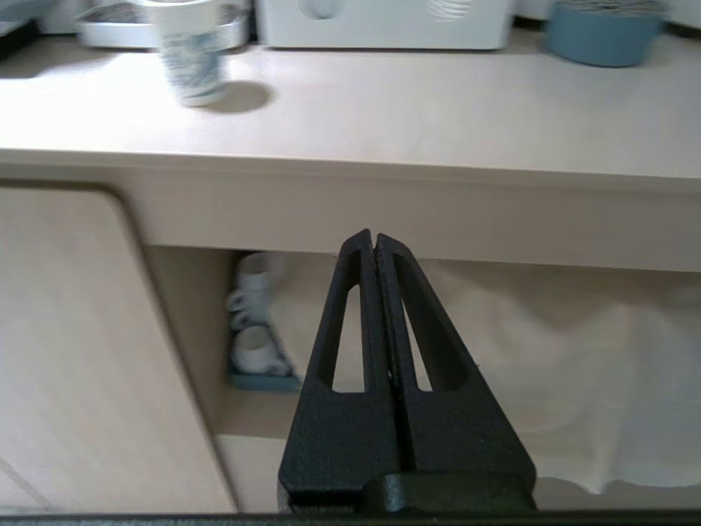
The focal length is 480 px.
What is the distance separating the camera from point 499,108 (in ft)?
1.469

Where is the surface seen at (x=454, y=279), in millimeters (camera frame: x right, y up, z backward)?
(145, -23, -674)

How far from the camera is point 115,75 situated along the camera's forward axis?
0.489 m

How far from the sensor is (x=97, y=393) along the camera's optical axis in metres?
0.625

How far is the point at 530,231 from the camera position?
0.414 metres

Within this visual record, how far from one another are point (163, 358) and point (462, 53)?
0.500 metres

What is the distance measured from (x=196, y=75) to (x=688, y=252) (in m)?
0.456

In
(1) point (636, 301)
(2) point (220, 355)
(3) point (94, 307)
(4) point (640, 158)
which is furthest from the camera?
(2) point (220, 355)

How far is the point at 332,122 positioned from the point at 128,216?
204 millimetres

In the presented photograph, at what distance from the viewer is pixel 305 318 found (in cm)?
69.3

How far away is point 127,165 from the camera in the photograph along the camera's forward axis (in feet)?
1.254

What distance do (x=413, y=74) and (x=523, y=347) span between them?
39.4cm

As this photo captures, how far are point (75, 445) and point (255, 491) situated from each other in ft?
1.048

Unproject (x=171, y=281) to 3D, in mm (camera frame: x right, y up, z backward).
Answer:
(-198, -20, -520)

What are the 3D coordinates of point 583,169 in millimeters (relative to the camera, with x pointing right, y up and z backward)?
(179, 72, -373)

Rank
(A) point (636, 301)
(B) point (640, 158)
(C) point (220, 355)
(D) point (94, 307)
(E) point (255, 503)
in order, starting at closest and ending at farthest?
(B) point (640, 158), (D) point (94, 307), (A) point (636, 301), (C) point (220, 355), (E) point (255, 503)

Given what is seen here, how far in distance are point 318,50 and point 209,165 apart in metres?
0.248

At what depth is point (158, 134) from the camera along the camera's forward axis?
39.9 centimetres

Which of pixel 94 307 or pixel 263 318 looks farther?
pixel 263 318

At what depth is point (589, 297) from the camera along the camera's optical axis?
25.92 inches

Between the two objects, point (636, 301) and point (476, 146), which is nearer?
point (476, 146)

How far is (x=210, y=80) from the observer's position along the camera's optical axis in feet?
1.401

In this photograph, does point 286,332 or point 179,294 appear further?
point 286,332
